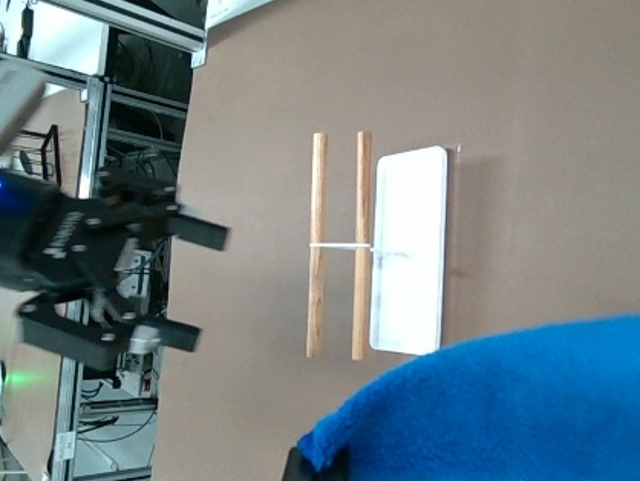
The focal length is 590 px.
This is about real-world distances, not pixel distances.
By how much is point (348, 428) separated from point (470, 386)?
0.143 feet

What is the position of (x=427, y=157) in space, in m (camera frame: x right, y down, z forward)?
(0.129, -0.099, 0.702)

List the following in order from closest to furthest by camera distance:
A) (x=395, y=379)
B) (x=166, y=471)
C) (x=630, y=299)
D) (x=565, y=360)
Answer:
(x=395, y=379) < (x=565, y=360) < (x=630, y=299) < (x=166, y=471)

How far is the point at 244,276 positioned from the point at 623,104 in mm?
651

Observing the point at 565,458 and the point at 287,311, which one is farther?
the point at 287,311

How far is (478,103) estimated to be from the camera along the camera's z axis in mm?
658

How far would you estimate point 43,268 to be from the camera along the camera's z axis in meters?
0.366

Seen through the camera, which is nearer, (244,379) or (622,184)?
(622,184)

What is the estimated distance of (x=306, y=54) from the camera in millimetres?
928

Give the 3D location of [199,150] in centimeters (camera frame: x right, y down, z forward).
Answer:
(-23.0, -17.2, 117.4)

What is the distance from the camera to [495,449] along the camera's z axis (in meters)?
0.169

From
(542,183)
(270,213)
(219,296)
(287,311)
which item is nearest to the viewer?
(542,183)

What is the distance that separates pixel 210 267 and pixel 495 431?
959 mm

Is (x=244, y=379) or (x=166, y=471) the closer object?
(x=244, y=379)

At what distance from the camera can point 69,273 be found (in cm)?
37.1

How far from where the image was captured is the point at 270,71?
1003 millimetres

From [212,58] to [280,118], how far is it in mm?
296

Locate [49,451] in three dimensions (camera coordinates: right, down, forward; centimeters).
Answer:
(-78.1, 61.1, 173.7)

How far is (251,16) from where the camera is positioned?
1.071m

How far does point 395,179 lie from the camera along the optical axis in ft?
2.428

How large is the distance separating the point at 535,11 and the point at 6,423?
2.203m

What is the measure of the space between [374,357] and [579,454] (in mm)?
569

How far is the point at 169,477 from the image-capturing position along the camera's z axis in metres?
1.143
